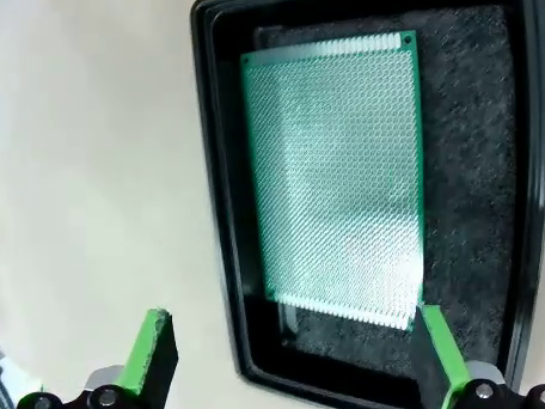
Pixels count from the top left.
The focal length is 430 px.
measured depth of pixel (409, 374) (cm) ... 18.1
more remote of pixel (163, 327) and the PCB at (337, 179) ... PCB at (337, 179)
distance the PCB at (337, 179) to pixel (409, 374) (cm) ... 9.6
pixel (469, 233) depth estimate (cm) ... 15.2
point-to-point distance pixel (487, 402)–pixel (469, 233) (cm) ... 8.3
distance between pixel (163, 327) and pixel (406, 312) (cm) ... 10.4
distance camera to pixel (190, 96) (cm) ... 21.6
